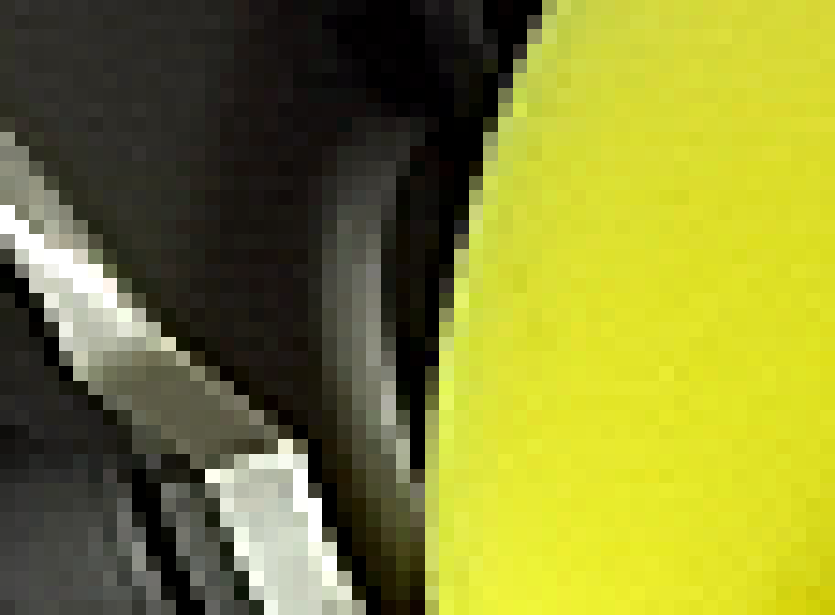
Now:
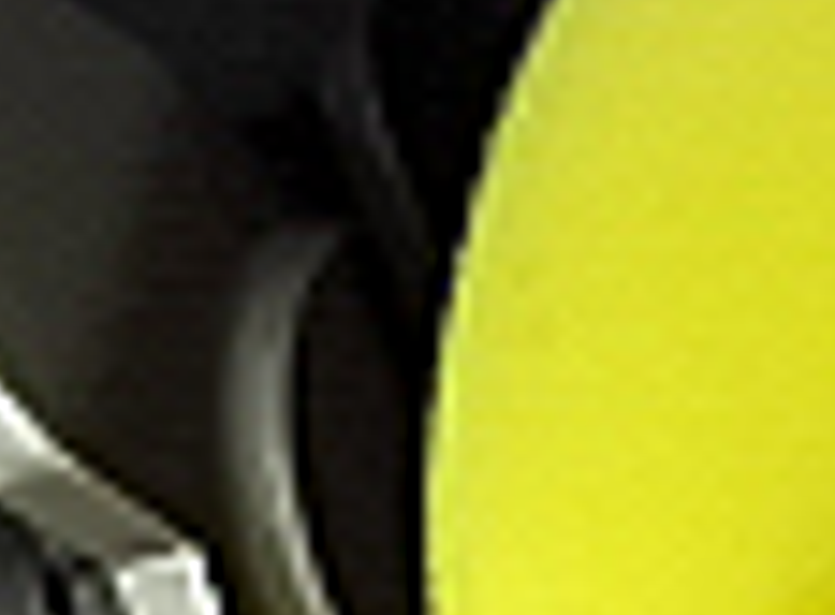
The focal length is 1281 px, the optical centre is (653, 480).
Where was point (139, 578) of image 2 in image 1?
[235, 477]
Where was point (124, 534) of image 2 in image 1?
[224, 430]
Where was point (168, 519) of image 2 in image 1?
[272, 414]
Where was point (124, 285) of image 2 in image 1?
[224, 169]
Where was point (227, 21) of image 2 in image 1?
out of view
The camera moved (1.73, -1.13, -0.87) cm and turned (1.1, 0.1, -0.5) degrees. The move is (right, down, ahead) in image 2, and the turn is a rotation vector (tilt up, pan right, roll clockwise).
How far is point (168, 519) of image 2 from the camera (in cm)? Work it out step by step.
In image 1: (272, 414)
Lens distortion: small
Without the rotation = (272, 414) rotated by (-1.1, -0.1, 0.5) degrees = (270, 435)
Parallax in x = 270 - 168 = 102 px
Pixels from centre = 270 - 653 = -383 px
Depth = (focal length * move right - pixels from centre * move ahead) / parallax = (1281 * 1.73 - (-383) * (-0.87)) / 102 = (2216.13 - 333.21) / 102 = 1882.92 / 102 = 18.5 cm
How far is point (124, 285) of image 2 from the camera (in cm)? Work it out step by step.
In image 1: (224, 169)
Lens distortion: small
Without the rotation = (224, 169) rotated by (-1.1, -0.1, 0.5) degrees = (226, 191)
Parallax in x = 226 - 124 = 102 px
Pixels from centre = 226 - 653 = -427 px
Depth = (focal length * move right - pixels from centre * move ahead) / parallax = (1281 * 1.73 - (-427) * (-0.87)) / 102 = (2216.13 - 371.49) / 102 = 1844.64 / 102 = 18.1 cm
